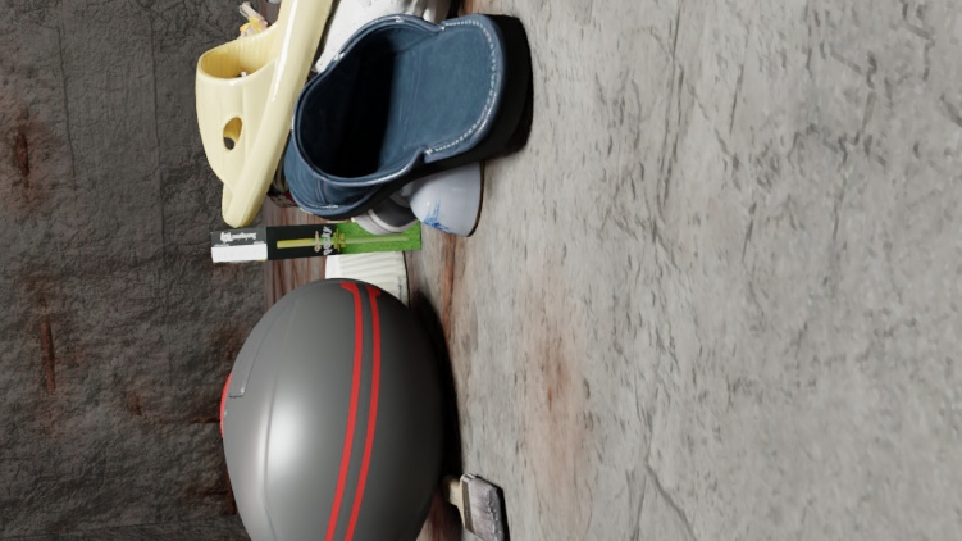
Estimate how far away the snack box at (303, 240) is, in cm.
93.9
